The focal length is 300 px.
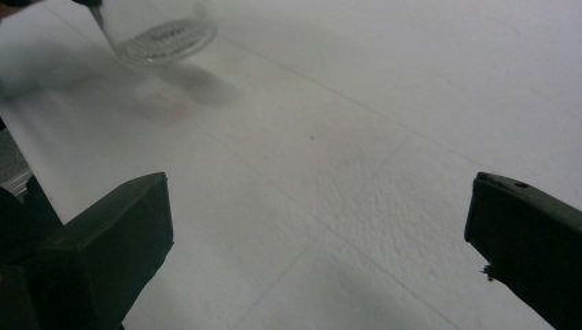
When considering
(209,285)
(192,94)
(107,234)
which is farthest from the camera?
(192,94)

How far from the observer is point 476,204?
8.7cm

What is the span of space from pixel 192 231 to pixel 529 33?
0.317 meters

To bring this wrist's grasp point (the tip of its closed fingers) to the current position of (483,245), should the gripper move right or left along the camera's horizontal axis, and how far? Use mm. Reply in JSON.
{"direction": "right", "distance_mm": 47}

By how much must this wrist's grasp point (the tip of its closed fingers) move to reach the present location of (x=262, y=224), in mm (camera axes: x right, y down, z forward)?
(-25, 29, 64)

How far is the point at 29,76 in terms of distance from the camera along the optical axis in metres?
0.297

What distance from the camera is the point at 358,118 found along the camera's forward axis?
0.715 feet

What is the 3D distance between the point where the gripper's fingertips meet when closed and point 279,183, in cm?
8.1

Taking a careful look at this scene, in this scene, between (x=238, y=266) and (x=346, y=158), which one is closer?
(x=238, y=266)

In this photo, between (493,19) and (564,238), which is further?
(493,19)

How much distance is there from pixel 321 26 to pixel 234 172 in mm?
187

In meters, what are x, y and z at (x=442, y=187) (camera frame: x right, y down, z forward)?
(0.091, 0.014, 0.178)

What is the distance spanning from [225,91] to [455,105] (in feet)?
0.588

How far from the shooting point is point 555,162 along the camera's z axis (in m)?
0.179

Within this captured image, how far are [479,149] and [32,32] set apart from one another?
478 millimetres

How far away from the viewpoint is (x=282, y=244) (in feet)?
0.551

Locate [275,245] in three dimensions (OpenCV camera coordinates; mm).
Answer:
(-9, 45, 168)

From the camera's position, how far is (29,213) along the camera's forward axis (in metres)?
0.201

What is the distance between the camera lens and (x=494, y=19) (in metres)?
0.275

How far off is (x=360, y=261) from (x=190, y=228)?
101mm

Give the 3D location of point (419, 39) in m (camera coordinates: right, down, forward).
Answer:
(0.117, -0.113, 0.268)

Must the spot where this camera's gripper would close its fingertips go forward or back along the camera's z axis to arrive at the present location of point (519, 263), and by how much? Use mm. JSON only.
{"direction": "back", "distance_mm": 39}

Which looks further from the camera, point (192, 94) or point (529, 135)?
point (192, 94)

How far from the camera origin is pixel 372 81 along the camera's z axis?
0.790ft

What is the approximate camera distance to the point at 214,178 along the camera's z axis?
20.0 cm

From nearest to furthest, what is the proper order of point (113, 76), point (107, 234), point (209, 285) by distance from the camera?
point (107, 234), point (209, 285), point (113, 76)

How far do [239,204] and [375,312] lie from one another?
0.097 metres
